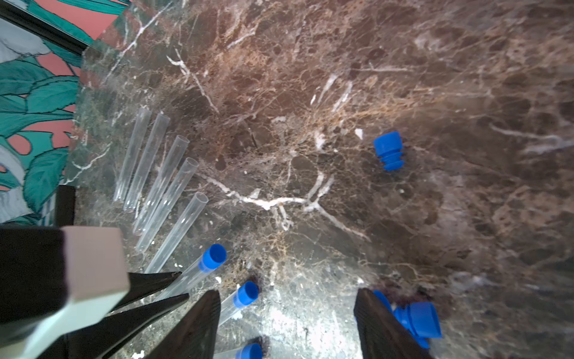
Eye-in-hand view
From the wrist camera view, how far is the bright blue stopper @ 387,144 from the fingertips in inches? It's 4.0 inches.
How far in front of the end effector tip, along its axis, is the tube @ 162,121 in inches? Something like 8.9 inches.
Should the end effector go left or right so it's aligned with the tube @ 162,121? For the tube @ 162,121, it's left.
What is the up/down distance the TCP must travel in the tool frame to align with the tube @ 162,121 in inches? That's 1.4 inches up, gripper frame.
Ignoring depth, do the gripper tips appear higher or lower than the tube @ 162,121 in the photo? In the photo, the gripper tips appear lower than the tube @ 162,121.
